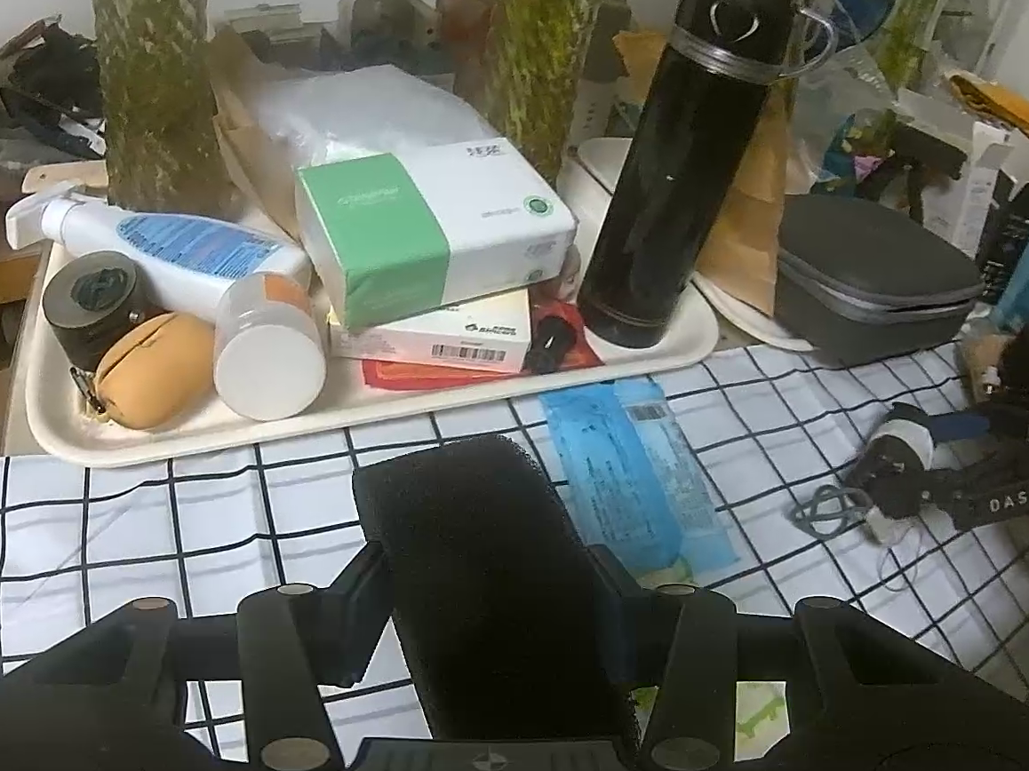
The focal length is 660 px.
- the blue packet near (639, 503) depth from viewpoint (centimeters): 32.3
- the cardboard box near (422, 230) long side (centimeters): 13.7
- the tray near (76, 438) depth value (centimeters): 28.9
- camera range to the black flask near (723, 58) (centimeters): 28.4
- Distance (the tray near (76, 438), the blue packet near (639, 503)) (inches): 11.4
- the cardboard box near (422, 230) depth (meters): 0.321
